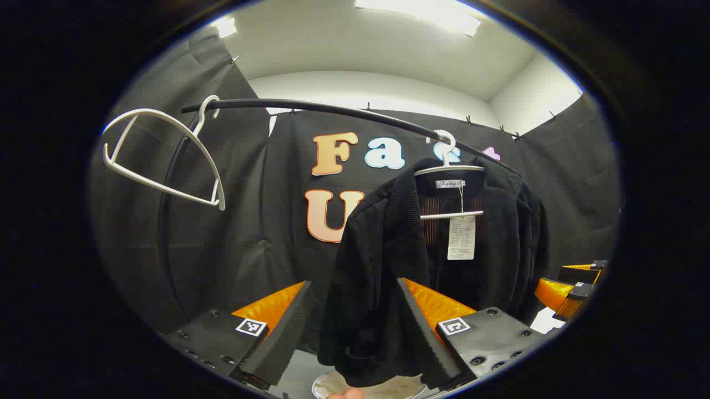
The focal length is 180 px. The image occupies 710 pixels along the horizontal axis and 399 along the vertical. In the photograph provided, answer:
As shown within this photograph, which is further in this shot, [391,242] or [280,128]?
[280,128]

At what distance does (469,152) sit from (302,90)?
1827 millimetres

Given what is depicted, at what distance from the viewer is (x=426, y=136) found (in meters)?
0.31

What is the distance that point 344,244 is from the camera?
320 millimetres

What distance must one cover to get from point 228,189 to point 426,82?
229.7 centimetres

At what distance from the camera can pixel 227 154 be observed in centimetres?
70.6

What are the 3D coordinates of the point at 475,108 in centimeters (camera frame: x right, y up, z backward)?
(150.9, 132.2, -153.2)

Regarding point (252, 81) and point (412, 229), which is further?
point (252, 81)

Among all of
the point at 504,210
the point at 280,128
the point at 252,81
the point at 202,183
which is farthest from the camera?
the point at 252,81

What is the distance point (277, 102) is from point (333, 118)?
1.00 meters

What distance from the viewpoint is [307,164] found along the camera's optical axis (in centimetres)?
105.2

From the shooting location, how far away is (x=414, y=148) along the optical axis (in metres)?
1.05

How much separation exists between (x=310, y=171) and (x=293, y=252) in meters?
0.58

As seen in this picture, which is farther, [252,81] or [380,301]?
[252,81]

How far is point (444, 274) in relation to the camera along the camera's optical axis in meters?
0.28

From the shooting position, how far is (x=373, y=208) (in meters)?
0.32

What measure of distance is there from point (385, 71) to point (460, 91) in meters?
1.04

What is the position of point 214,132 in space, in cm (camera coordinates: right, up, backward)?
(-66.4, 37.5, -58.5)

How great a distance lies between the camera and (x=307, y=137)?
1088mm

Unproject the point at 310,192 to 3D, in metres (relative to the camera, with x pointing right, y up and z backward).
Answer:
(-0.260, 0.065, -1.028)

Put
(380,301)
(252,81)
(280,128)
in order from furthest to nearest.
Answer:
1. (252,81)
2. (280,128)
3. (380,301)

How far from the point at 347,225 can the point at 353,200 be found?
690 mm

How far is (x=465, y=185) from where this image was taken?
11.30 inches
